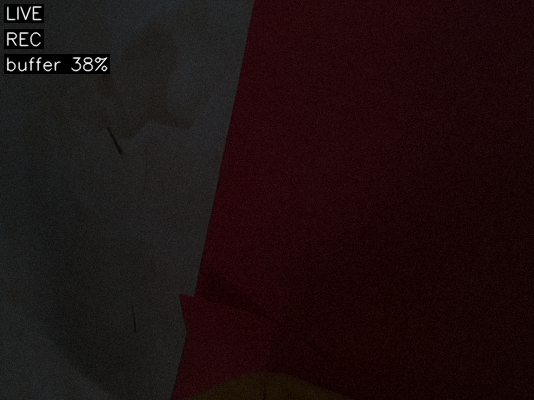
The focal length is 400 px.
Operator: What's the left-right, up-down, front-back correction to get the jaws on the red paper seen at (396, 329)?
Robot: Right 23 mm, up 28 mm, back 13 mm.
